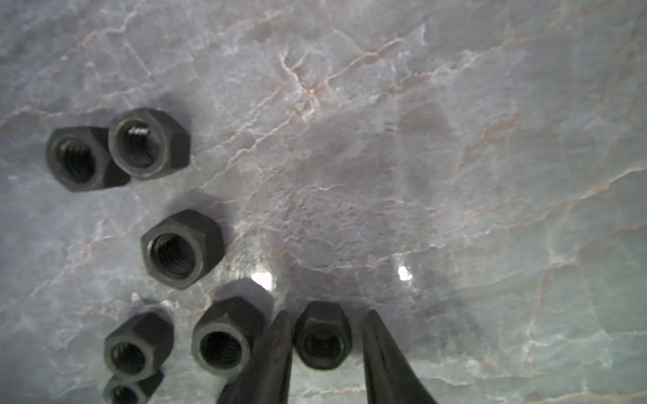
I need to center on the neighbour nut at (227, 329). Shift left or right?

left

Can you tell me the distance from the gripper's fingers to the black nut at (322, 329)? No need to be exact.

approximately 1 centimetre

